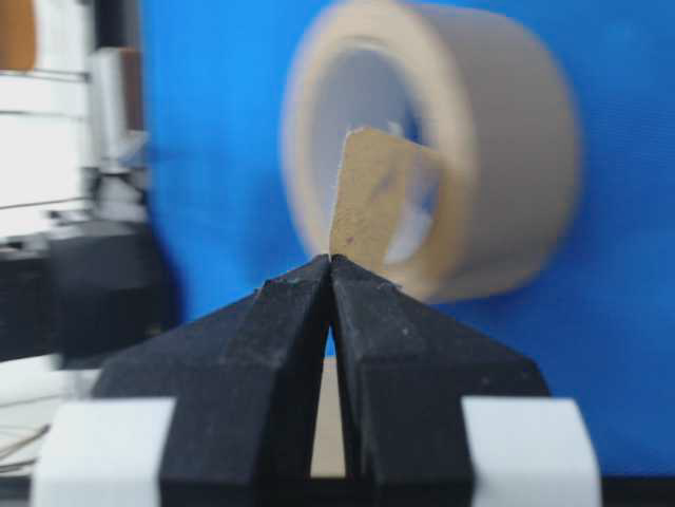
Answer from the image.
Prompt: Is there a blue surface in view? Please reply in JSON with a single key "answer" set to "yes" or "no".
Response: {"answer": "yes"}

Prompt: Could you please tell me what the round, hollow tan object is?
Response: It looks like a roll of tape.

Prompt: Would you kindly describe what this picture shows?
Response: Black gripper fingers hold a tan piece of material in front of a blurry roll of tape on a blue surface, with dark and white items off to the left.

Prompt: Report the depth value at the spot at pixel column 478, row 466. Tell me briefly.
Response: Looks like 6.2 centimeters.

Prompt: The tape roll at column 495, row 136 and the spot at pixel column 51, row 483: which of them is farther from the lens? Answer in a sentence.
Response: The tape roll at column 495, row 136 is further away.

